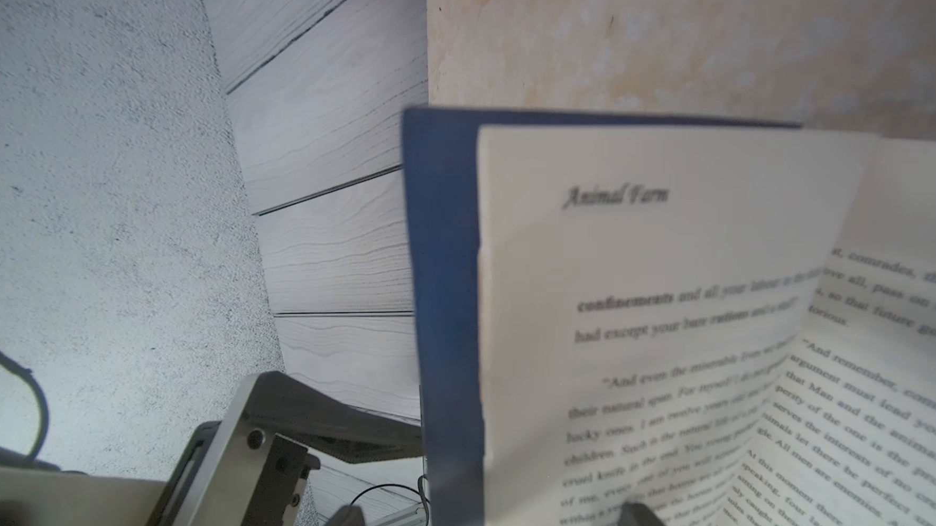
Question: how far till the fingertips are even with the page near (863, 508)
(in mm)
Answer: Estimated 16 millimetres.

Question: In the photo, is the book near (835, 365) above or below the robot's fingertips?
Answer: The book near (835, 365) appears above the robot's fingertips in the photo.

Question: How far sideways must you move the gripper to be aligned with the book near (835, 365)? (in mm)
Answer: Looks like 110 millimetres to the right.

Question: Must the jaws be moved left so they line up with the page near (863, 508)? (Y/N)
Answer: N.

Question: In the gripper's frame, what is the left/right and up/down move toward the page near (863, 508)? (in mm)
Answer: It's 118 millimetres to the right and 20 millimetres down in the gripper's frame.

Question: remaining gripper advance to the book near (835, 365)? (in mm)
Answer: About 37 millimetres, forward only.

